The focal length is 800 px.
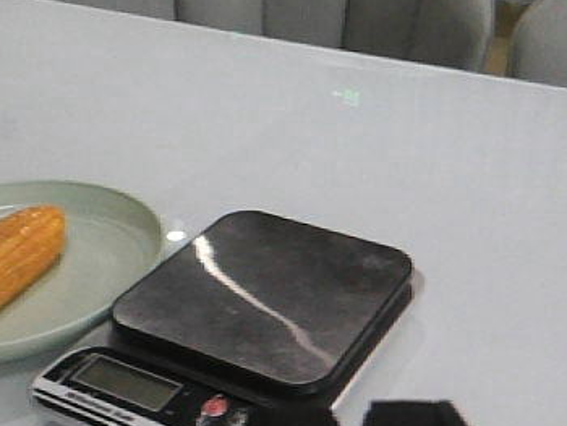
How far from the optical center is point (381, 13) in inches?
48.19

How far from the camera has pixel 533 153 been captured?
712 mm

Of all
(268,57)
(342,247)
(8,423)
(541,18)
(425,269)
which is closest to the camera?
(8,423)

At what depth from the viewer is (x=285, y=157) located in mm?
707

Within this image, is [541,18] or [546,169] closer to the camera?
[546,169]

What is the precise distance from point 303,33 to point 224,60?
37.3 centimetres

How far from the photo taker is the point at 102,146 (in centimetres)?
72.7

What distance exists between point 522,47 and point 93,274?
0.739 m

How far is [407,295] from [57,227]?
0.229 metres

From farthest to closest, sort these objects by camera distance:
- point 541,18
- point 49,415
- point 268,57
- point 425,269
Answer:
1. point 541,18
2. point 268,57
3. point 425,269
4. point 49,415

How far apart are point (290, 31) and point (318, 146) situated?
0.603 metres

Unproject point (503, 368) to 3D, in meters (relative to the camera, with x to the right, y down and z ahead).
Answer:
(0.126, 0.090, 0.451)

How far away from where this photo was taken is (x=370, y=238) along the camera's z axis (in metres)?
0.580

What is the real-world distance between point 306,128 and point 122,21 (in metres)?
0.428

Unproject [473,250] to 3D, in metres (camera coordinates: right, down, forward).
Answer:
(0.137, 0.027, 0.566)

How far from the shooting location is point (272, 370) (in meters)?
0.394

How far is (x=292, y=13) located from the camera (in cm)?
127.9

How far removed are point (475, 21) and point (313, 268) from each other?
0.705 metres

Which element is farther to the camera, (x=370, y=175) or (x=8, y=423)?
(x=370, y=175)

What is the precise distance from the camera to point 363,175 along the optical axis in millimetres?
673

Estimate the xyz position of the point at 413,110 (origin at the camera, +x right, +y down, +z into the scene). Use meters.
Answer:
(0.132, -0.103, 0.803)

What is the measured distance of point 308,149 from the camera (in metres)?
0.721
